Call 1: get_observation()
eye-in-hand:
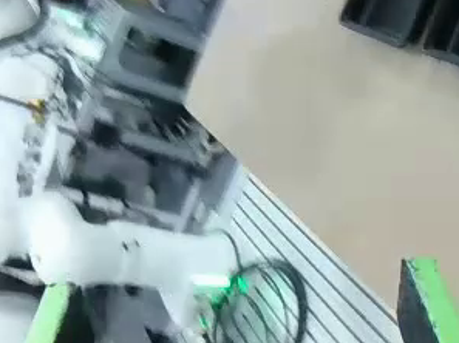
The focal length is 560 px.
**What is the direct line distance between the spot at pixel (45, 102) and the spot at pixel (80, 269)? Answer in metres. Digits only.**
2.15

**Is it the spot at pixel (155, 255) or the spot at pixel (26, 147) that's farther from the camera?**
spot at pixel (26, 147)

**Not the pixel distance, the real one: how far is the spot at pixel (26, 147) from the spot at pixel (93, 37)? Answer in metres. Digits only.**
0.64

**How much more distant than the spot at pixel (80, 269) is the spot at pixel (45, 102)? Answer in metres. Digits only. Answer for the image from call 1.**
1.95

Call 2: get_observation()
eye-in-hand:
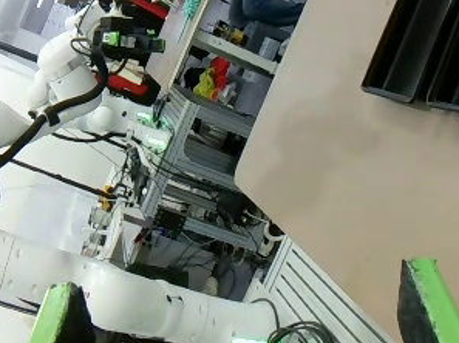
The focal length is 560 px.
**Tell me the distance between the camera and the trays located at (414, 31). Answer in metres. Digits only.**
0.72

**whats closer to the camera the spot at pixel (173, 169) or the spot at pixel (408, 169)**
spot at pixel (408, 169)

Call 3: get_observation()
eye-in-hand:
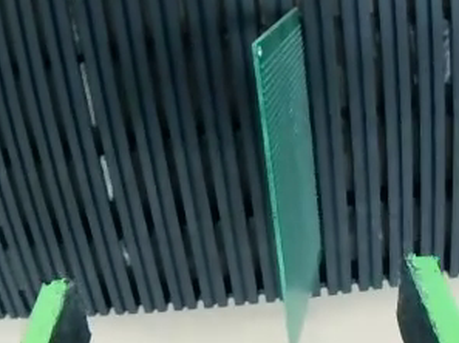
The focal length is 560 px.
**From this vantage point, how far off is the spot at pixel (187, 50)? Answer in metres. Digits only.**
0.23

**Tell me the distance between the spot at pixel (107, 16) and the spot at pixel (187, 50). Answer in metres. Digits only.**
0.04

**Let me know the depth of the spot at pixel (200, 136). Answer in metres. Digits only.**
0.25

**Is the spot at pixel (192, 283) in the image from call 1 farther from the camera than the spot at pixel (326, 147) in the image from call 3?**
Yep

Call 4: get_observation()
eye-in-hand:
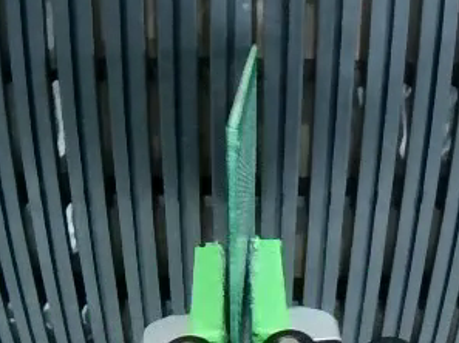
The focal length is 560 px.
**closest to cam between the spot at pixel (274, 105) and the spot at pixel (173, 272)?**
spot at pixel (274, 105)

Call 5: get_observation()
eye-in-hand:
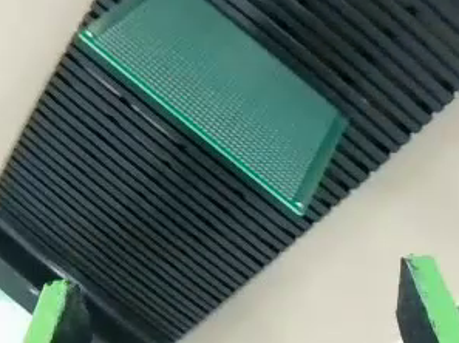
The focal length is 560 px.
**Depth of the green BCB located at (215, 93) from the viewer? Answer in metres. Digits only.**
0.25

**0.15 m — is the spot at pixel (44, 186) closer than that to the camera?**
Nope

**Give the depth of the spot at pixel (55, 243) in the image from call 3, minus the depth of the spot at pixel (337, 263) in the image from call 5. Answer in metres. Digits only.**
-0.09

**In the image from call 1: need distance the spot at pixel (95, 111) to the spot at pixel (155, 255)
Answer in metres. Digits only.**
1.80

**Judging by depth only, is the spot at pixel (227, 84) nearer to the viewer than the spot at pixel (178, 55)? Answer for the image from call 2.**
Nope

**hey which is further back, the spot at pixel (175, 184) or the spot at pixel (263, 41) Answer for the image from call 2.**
spot at pixel (263, 41)

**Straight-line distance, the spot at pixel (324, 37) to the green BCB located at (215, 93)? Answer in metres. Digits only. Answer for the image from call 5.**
0.06

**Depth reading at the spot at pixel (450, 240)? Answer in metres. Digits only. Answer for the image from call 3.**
0.27

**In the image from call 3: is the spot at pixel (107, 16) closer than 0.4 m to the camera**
Yep

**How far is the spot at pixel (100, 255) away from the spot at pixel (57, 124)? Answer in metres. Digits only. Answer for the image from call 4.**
0.05

